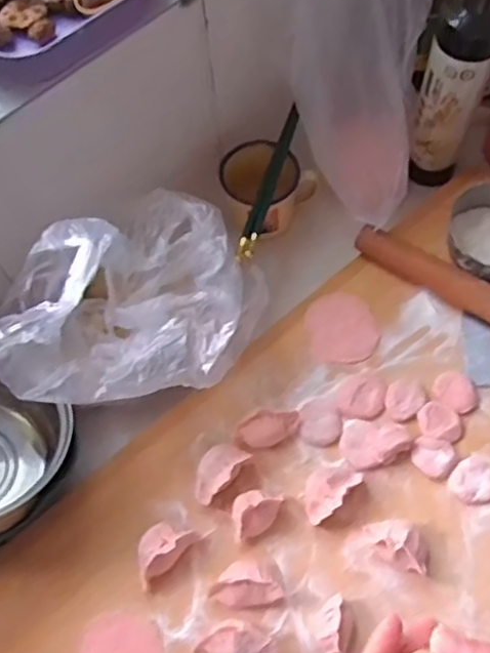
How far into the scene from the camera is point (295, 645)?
1.692 feet

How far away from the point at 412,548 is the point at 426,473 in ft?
0.228

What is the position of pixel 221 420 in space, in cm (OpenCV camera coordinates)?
(-1.9, 8.7, 60.9)

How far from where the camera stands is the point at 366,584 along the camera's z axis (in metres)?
0.530

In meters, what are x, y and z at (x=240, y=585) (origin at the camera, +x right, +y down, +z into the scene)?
(-0.002, 0.203, 0.514)

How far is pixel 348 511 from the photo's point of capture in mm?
560

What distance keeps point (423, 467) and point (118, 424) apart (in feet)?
0.885

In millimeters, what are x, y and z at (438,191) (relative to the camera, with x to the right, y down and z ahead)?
(215, -146, 735)

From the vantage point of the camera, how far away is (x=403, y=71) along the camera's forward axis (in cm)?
62.1

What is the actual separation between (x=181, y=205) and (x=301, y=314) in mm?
169

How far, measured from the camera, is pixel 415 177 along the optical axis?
735mm

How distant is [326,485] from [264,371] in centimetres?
12.7

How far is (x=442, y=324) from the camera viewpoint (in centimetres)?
63.6

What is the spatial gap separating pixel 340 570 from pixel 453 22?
46.2 centimetres

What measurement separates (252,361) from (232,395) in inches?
1.52

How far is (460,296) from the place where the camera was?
62.2 cm

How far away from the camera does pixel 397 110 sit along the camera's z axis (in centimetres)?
61.0

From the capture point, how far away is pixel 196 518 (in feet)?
1.848
